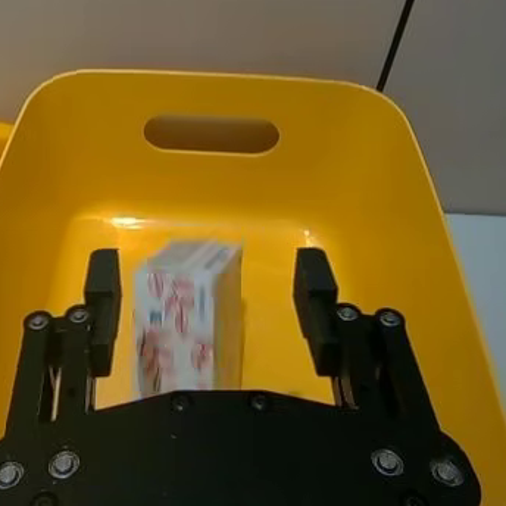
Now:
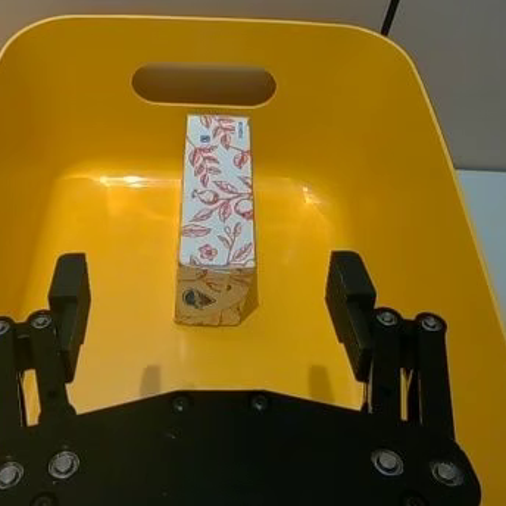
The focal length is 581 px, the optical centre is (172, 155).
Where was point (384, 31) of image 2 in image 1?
[380, 87]
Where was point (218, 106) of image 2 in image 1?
[224, 154]
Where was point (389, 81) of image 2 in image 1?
[384, 134]
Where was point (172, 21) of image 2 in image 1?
[184, 76]
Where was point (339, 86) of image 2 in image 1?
[338, 136]
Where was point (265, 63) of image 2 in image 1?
[269, 116]
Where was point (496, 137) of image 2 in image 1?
[486, 184]
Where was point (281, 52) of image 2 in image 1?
[285, 105]
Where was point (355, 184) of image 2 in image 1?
[353, 228]
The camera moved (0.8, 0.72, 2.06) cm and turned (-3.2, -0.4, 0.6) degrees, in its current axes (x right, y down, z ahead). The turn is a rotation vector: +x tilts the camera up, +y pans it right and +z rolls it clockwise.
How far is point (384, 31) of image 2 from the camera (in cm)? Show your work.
Same point in image 1: (380, 87)
Lens distortion: small
Corrected for the turn = (380, 87) rotated by (3.2, 0.4, -0.6) degrees = (385, 51)
Shift in y = 51 - 31 = 20 px
Pixels from centre = 51 - 155 = -104 px
Depth = (focal length * move down - pixels from centre * move ahead) / shift = (581 * 0.72 - (-104) * 2.06) / 20 = (418.32 - (-214.24)) / 20 = 632.56 / 20 = 31.6 cm
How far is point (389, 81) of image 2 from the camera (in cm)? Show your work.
Same point in image 1: (384, 134)
Lens distortion: small
Corrected for the turn = (384, 134) rotated by (3.2, 0.4, -0.6) degrees = (389, 99)
Shift in y = 99 - 81 = 18 px
Pixels from centre = 99 - 155 = -56 px
Depth = (focal length * move down - pixels from centre * move ahead) / shift = (581 * 0.72 - (-56) * 2.06) / 18 = (418.32 - (-115.36)) / 18 = 533.68 / 18 = 29.6 cm
